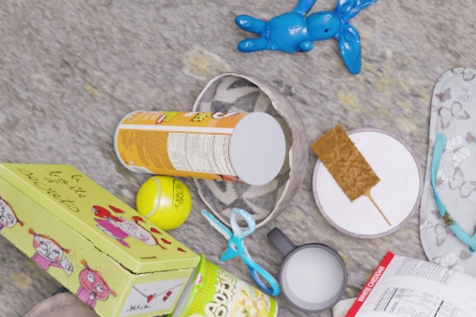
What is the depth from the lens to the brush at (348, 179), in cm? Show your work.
Edge pixels: (323, 135), (390, 226)
Physical size across the line of sight ≈ 13.2 cm
Size in the image = √((390 − 323)² + (226 − 135)²) = 113 px
Focal length ≈ 860 px
Depth = focal length × physical size / size in the image = 860 × 13.2 / 113 = 100.5 cm
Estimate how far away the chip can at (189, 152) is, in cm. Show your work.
Edge pixels: (113, 146), (286, 149)
Physical size across the line of sight ≈ 19.1 cm
Size in the image = √((286 − 113)² + (149 − 146)²) = 173 px
Depth = focal length × physical size / size in the image = 860 × 19.1 / 173 = 94.9 cm
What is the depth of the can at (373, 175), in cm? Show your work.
Edge pixels: (366, 129), (366, 239)
Physical size across the line of sight ≈ 13.1 cm
Size in the image = 239 − 129 = 110 px
Depth = focal length × physical size / size in the image = 860 × 13.1 / 110 = 102.4 cm
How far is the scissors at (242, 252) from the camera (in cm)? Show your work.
Edge pixels: (235, 207), (269, 294)
Physical size across the line of sight ≈ 10.8 cm
Size in the image = √((269 − 235)² + (294 − 207)²) = 93 px
Depth = focal length × physical size / size in the image = 860 × 10.8 / 93 = 99.9 cm
